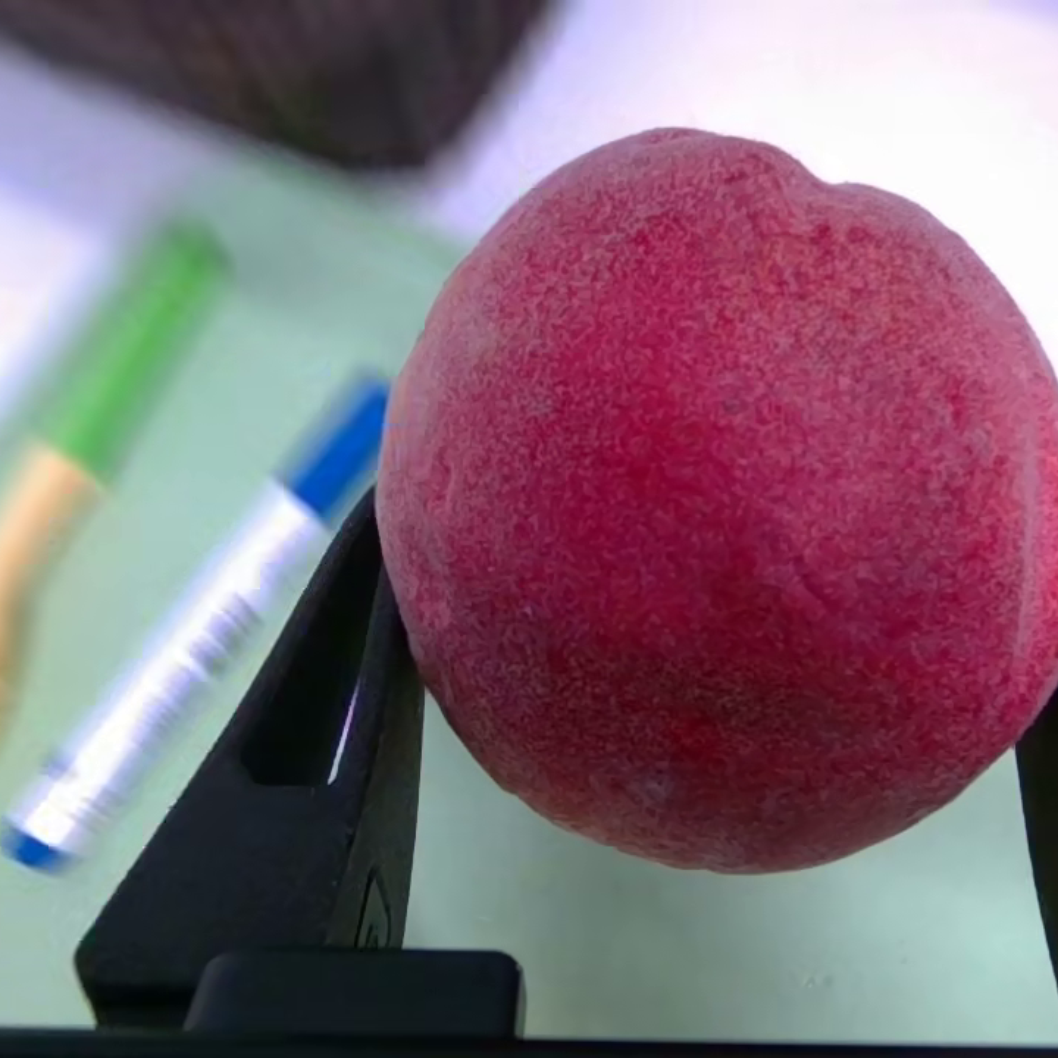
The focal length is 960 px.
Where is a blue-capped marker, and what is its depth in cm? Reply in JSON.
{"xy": [74, 798], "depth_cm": 22.8}
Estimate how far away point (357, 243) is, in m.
0.287
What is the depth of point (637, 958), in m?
0.222
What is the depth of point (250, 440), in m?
0.272
